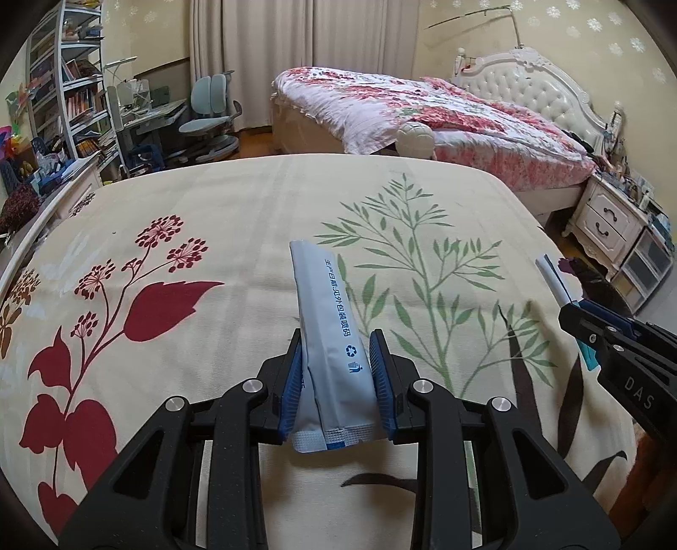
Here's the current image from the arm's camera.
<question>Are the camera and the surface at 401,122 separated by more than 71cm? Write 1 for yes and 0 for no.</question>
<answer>0</answer>
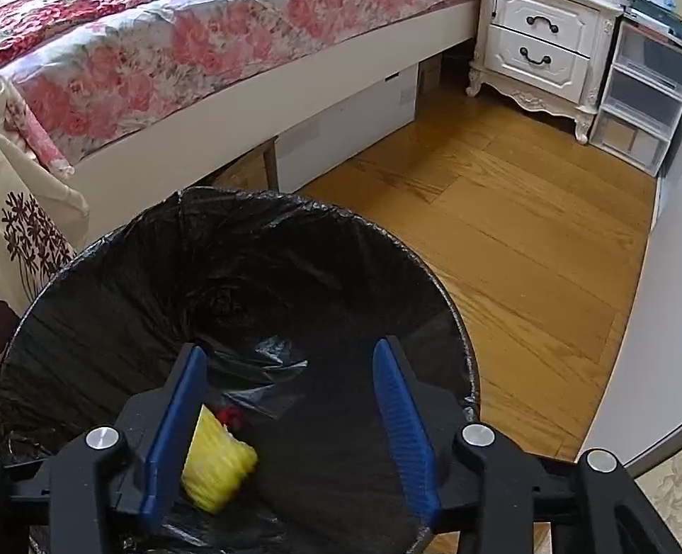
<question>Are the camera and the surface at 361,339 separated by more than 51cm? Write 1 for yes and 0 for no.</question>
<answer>0</answer>
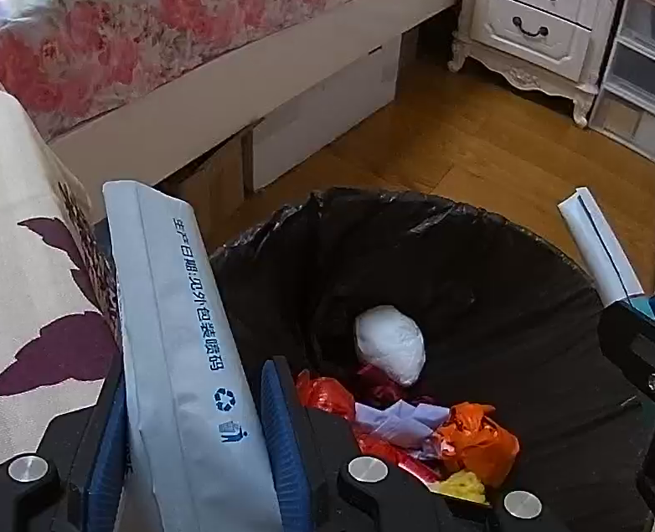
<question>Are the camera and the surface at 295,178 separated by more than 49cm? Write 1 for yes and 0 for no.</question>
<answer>1</answer>
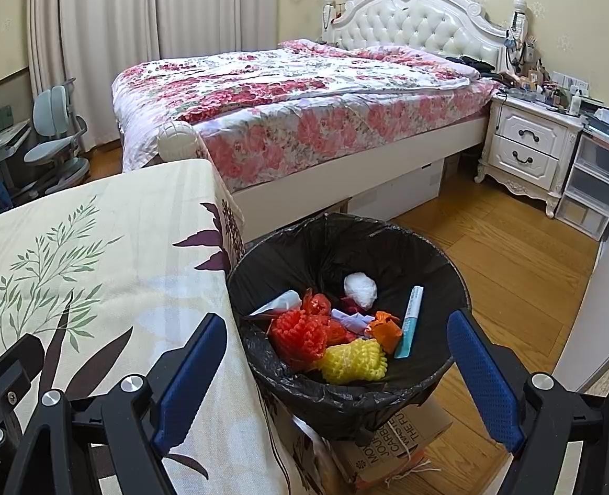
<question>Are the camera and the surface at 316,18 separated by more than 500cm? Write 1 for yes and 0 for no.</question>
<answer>0</answer>
